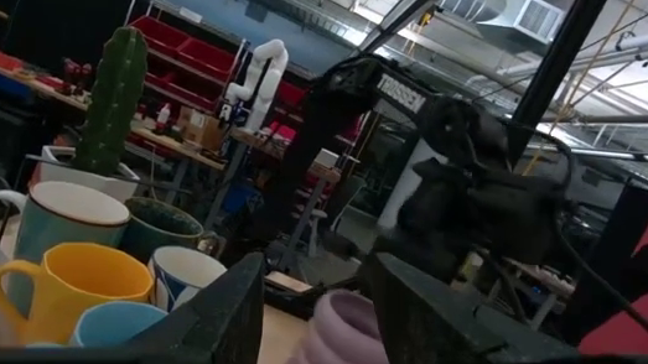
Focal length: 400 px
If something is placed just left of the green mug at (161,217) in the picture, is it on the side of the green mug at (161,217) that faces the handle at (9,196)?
yes
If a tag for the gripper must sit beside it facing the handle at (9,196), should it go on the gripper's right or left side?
left
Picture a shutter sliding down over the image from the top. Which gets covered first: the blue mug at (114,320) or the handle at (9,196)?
the handle
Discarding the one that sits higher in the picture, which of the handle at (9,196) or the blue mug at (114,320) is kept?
the blue mug
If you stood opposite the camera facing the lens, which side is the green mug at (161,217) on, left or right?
right
